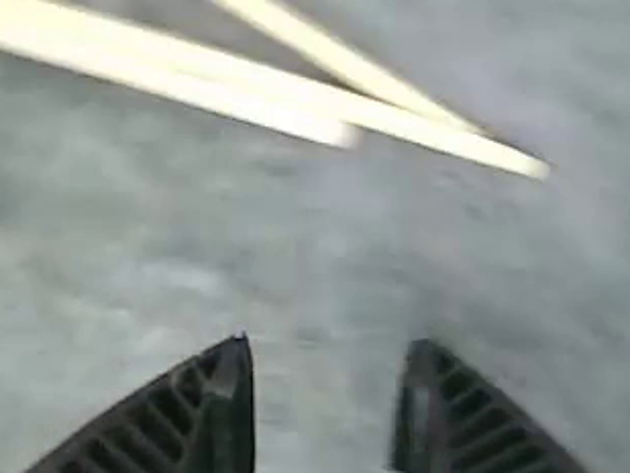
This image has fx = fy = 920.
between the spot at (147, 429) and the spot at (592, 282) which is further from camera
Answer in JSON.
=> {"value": "spot at (592, 282)"}
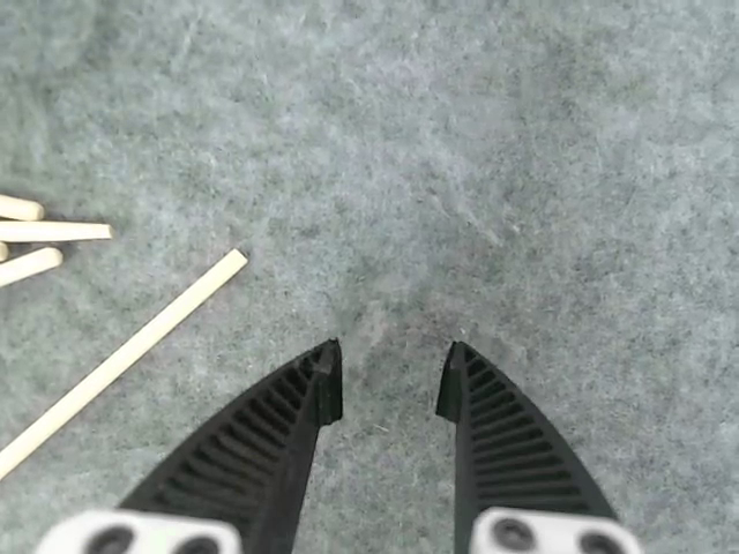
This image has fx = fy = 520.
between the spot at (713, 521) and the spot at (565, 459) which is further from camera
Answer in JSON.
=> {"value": "spot at (713, 521)"}
